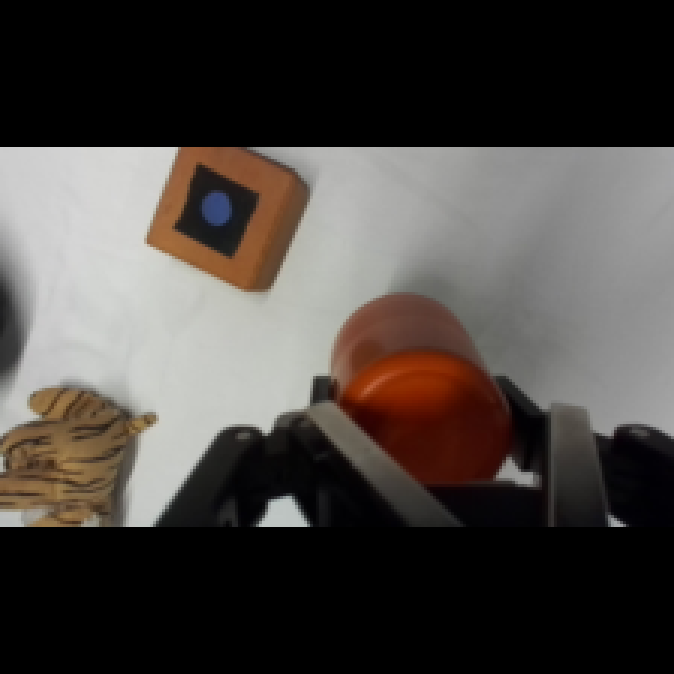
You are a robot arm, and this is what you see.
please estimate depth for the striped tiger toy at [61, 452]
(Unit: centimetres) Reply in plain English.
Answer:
Estimated at 26.5 cm.
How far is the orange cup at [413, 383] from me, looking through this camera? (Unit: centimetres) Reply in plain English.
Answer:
About 12.0 cm.
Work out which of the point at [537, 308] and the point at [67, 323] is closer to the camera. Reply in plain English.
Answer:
The point at [537, 308], I think.
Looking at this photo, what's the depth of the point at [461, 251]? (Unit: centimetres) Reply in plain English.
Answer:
Roughly 26.7 cm from the viewpoint.
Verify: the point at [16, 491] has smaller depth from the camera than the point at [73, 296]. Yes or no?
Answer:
Yes
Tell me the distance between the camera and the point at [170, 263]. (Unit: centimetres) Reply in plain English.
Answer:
Somewhere near 30.2 cm.
